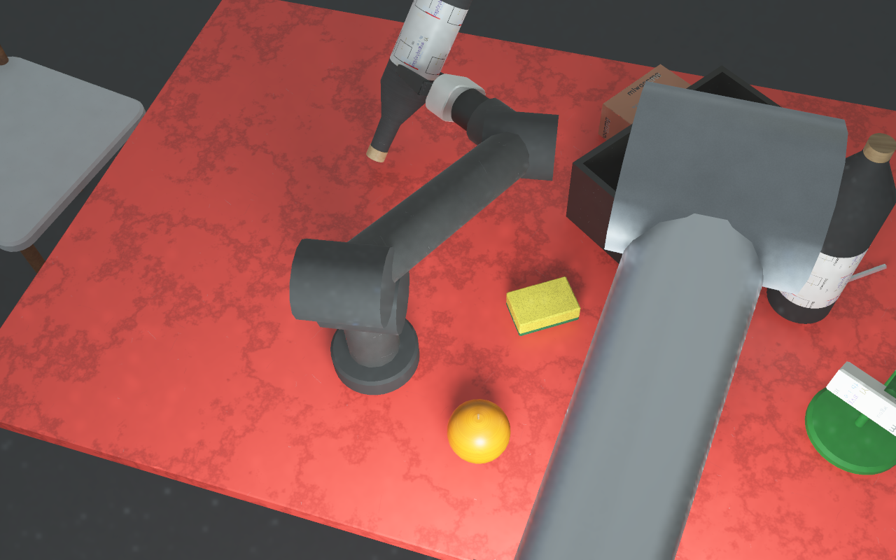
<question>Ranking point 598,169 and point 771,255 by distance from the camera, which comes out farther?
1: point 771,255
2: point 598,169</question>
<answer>2</answer>
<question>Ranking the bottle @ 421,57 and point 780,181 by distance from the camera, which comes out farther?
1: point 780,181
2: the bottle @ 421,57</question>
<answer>2</answer>
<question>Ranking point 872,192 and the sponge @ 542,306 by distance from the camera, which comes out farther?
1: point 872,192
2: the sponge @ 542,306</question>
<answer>2</answer>
